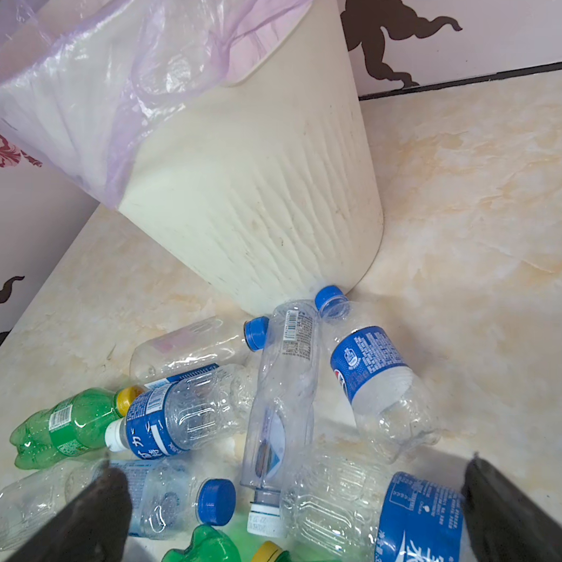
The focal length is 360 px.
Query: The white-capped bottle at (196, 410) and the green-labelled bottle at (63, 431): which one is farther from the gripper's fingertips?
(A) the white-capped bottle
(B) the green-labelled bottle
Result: (B) the green-labelled bottle
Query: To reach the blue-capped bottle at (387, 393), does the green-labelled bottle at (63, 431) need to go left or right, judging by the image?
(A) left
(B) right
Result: (B) right
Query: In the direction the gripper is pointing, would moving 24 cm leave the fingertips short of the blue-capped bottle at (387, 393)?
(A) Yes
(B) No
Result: (B) No
